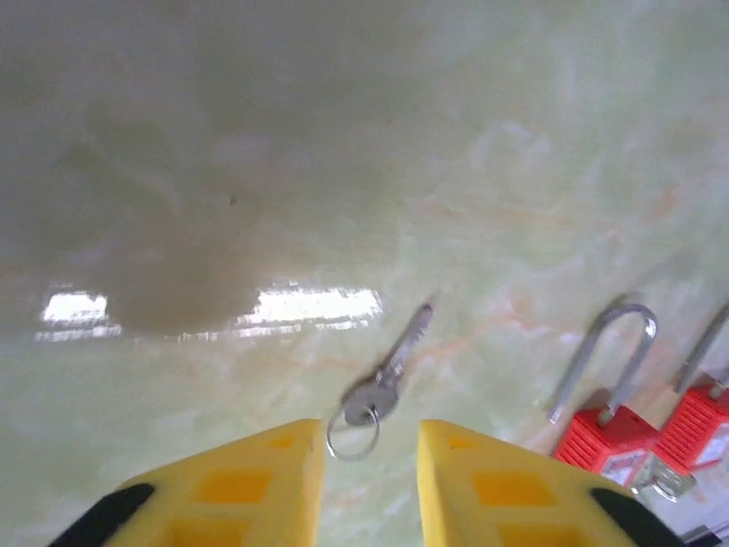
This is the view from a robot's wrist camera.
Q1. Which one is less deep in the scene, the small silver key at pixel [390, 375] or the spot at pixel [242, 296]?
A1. The spot at pixel [242, 296].

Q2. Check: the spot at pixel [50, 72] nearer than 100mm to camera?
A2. Yes.

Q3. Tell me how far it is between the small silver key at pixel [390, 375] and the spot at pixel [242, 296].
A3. 56mm.

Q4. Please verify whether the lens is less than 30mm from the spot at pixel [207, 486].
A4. No.

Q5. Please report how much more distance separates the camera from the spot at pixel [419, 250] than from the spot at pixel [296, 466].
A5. 49mm.

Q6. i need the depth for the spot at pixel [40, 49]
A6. 69mm.

